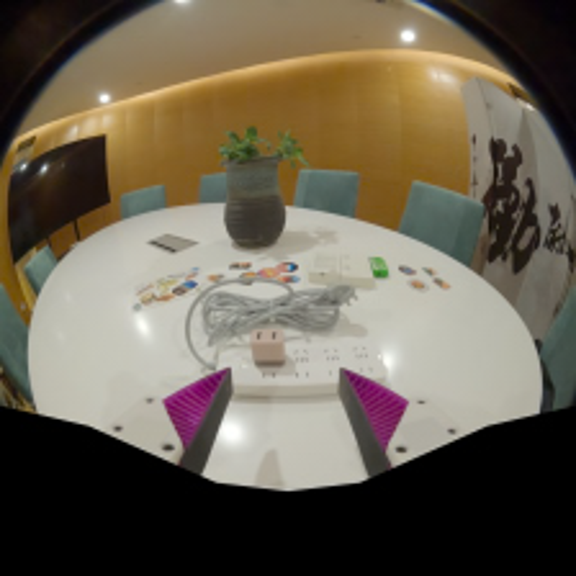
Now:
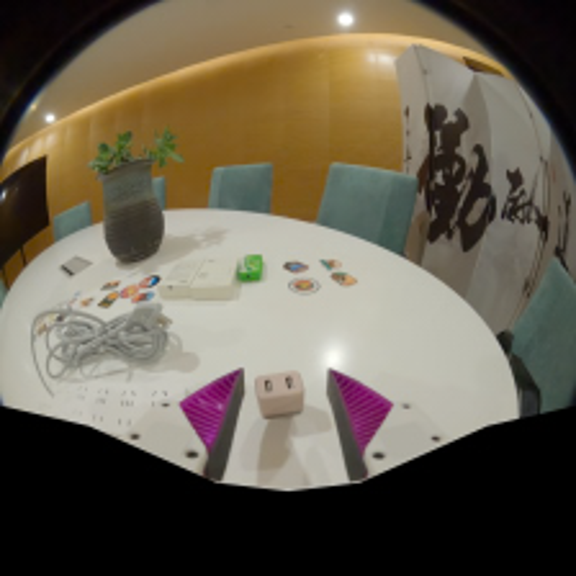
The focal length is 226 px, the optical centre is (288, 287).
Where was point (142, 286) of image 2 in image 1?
[282, 270]
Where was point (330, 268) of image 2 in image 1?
[431, 275]
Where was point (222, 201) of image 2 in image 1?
[308, 202]
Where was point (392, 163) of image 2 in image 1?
[458, 183]
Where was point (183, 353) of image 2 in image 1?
[351, 324]
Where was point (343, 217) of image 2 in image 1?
[422, 231]
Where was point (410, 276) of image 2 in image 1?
[482, 288]
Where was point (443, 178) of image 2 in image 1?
[503, 207]
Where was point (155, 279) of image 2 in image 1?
[292, 265]
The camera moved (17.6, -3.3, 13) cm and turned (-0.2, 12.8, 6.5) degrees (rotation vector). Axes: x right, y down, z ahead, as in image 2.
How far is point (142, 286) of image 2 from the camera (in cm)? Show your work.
Match in image 1: (282, 270)
Lens distortion: too large to triangulate
Depth ≈ 42.3 cm
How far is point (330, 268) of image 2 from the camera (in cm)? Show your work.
Match in image 1: (431, 275)
Lens distortion: too large to triangulate
Depth ≈ 48.4 cm
